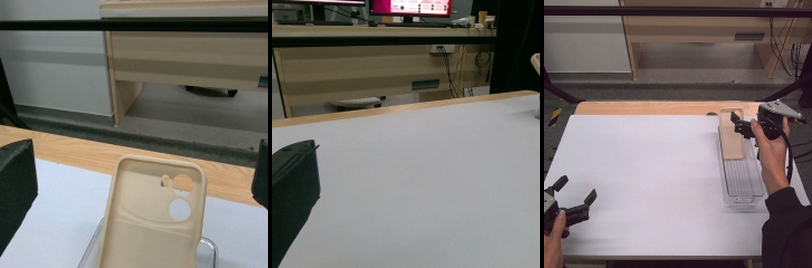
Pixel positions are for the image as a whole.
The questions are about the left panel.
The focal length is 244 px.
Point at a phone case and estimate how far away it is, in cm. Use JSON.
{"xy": [154, 222], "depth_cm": 20.6}
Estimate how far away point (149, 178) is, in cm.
21.8
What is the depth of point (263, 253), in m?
0.25
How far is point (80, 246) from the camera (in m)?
0.28
